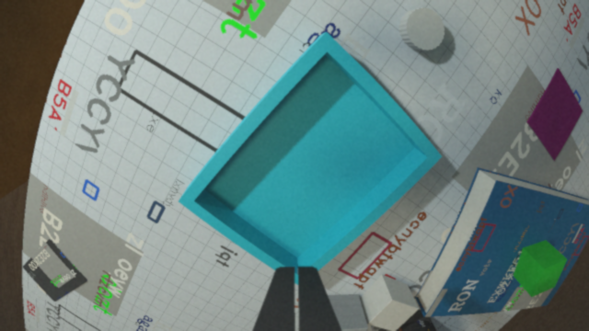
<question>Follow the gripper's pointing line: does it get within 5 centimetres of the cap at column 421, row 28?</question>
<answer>No</answer>
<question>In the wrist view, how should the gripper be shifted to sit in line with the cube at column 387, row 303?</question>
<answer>It needs 6.9 centimetres right and 10.9 centimetres down.</answer>
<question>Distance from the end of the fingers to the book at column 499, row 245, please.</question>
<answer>Approximately 19.7 centimetres.</answer>
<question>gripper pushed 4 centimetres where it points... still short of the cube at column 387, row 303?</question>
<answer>Yes</answer>
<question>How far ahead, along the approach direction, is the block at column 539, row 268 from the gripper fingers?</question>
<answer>6.4 centimetres from the fingertips.</answer>
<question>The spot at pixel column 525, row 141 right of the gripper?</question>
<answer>Yes</answer>
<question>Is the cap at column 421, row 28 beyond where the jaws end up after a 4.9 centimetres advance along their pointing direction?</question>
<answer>Yes</answer>
